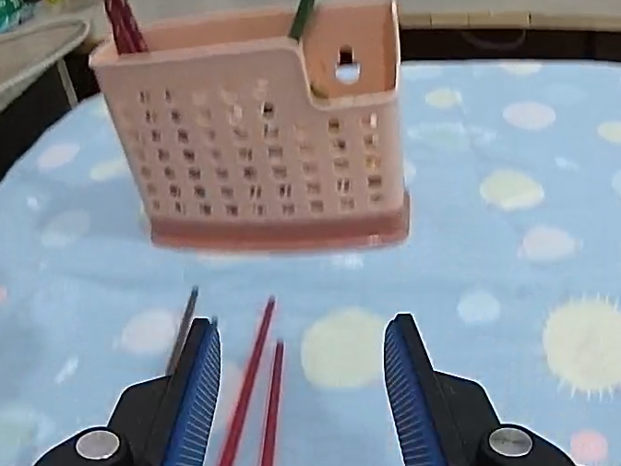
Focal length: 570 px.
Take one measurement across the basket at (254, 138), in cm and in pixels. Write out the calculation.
Physical span: about 15.7 cm
Edges: (241, 12), (263, 249)
Apparent span = sqrt((263 - 241)^2 + (249 - 12)^2) = 238 px
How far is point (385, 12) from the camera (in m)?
0.337
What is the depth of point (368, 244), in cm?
37.0
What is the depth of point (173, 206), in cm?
38.4
